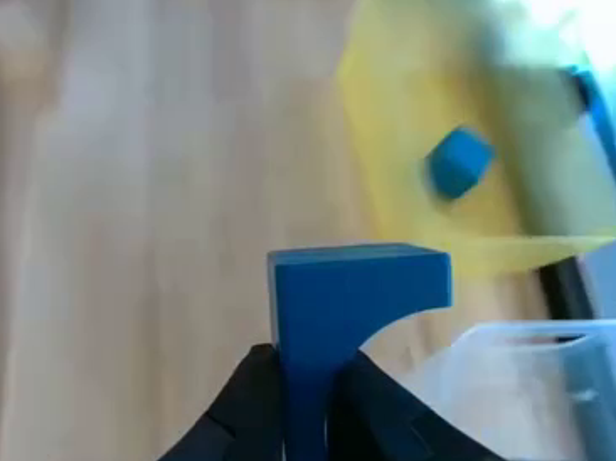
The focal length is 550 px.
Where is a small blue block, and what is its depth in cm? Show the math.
Position in the image: (462, 155)
Edges: (434, 186), (480, 140)
Size in the image = √((480 - 434)² + (186 - 140)²) = 65 px
Actual size ≈ 4.1 cm
Distance = focal length × actual size / size in the image = 550 × 4.1 / 65 = 34.7 cm
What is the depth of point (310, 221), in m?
0.332
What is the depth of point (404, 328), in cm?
32.2
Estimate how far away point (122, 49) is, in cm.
34.3
